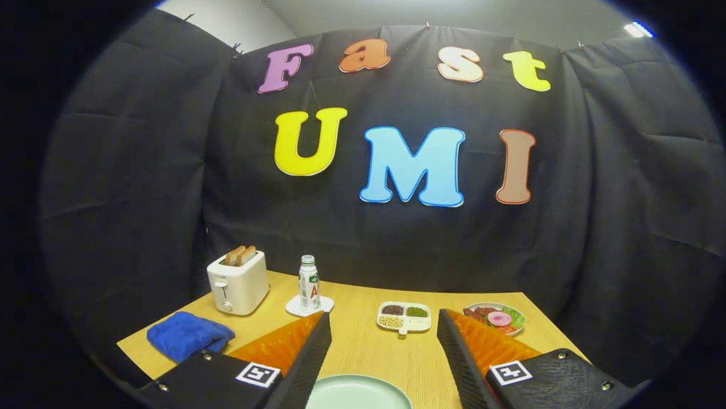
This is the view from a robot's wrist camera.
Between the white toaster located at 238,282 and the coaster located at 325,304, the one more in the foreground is the white toaster.
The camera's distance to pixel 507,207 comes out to 754 mm.
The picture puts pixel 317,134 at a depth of 920 mm.
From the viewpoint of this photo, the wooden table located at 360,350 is 475 mm away.
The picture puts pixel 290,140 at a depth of 952 mm.
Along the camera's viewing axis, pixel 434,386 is 333 mm out.
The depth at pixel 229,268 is 586 mm.
